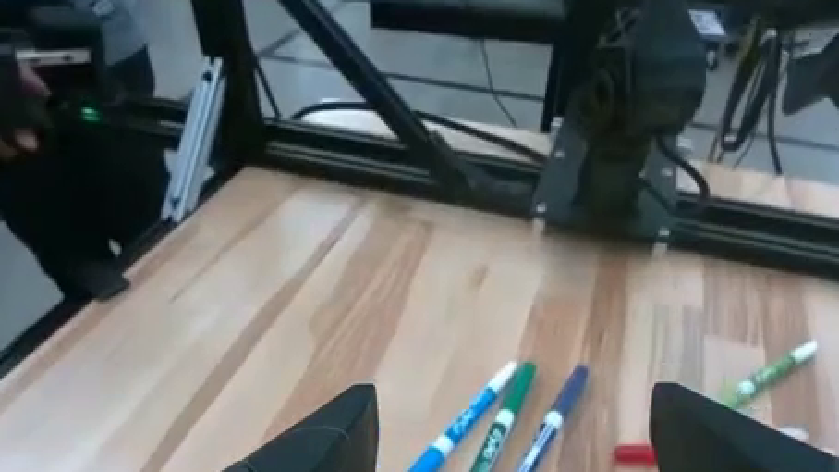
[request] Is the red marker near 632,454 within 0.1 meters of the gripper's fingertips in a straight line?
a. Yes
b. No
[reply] b.
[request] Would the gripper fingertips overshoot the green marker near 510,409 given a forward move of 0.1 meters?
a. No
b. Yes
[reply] a.
